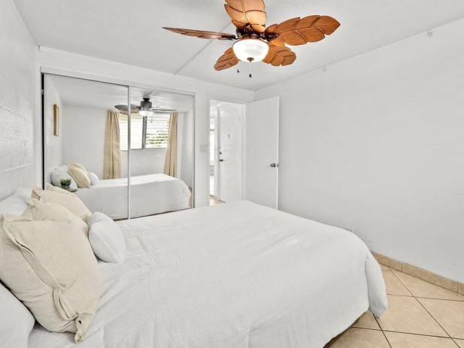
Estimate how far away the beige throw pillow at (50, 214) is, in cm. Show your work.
Edges: (23, 212), (87, 229)
Actual span ≈ 33.1 cm
Span in pixels = sqrt((87 - 23)^2 + (229 - 212)^2) = 66 px
Focal length ≈ 240 px
Depth = focal length * actual span / span in pixels = 240 * 33.1 / 66 = 120.4 cm
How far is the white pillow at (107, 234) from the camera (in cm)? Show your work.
Edges: (97, 211), (115, 263)
Actual span ≈ 30.4 cm
Span in pixels = sqrt((115 - 97)^2 + (263 - 211)^2) = 55 px
Depth = focal length * actual span / span in pixels = 240 * 30.4 / 55 = 132.7 cm
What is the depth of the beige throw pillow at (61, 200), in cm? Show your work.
Edges: (34, 187), (92, 214)
Actual span ≈ 41.0 cm
Span in pixels = sqrt((92 - 34)^2 + (214 - 187)^2) = 64 px
Depth = focal length * actual span / span in pixels = 240 * 41.0 / 64 = 153.8 cm
